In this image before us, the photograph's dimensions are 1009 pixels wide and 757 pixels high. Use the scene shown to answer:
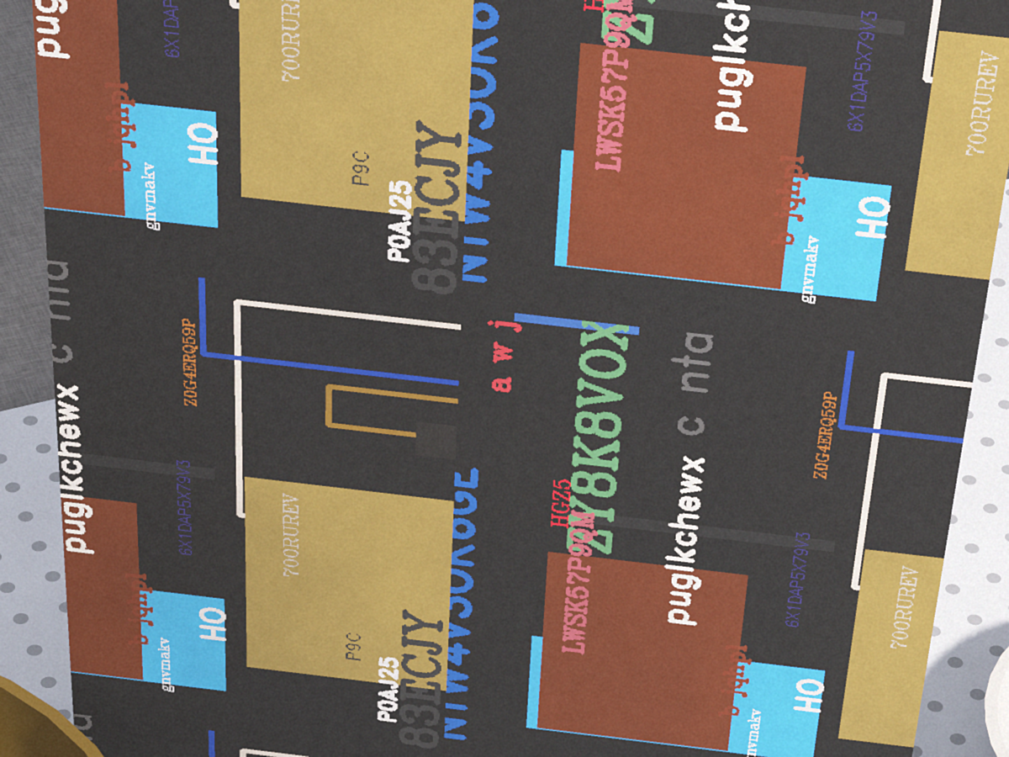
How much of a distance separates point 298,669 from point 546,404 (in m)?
0.100

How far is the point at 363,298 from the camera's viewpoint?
0.723 m

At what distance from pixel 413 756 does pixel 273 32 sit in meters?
0.198

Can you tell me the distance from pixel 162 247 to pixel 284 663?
117 millimetres

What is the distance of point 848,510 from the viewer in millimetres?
742

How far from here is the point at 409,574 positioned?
771mm

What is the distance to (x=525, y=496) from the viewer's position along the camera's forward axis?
2.466 ft

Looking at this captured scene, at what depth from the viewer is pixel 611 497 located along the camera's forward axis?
29.48 inches

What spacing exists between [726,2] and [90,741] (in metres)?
0.238

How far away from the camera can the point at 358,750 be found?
808 millimetres

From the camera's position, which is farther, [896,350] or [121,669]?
[121,669]

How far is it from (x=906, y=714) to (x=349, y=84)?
19.7cm

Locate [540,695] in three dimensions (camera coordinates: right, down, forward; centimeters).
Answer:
(0.8, 7.0, 78.9)

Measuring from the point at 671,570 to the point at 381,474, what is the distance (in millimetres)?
65

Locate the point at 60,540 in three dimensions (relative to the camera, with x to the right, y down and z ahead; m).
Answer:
(-0.114, 0.042, 0.916)

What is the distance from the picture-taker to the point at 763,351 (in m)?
0.718

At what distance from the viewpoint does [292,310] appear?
727 mm

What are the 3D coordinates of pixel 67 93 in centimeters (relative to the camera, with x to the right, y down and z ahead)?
(-8.6, -5.6, 69.9)

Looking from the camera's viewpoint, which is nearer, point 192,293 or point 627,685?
point 192,293

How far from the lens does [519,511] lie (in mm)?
755
